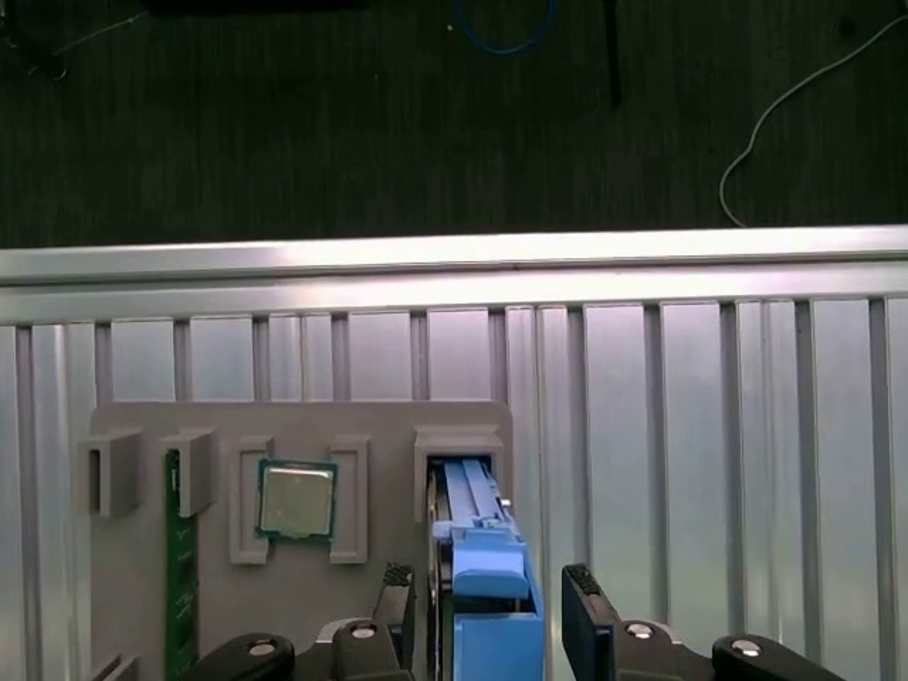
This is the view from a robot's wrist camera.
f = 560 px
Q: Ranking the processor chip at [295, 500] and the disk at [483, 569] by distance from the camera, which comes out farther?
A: Probably the processor chip.
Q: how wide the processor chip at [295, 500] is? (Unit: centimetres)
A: Maybe 3.5 cm.
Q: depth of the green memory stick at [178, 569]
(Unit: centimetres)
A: The camera is 25.2 cm from the green memory stick at [178, 569].
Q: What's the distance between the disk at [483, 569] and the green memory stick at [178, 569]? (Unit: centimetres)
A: They're about 18.7 cm apart.
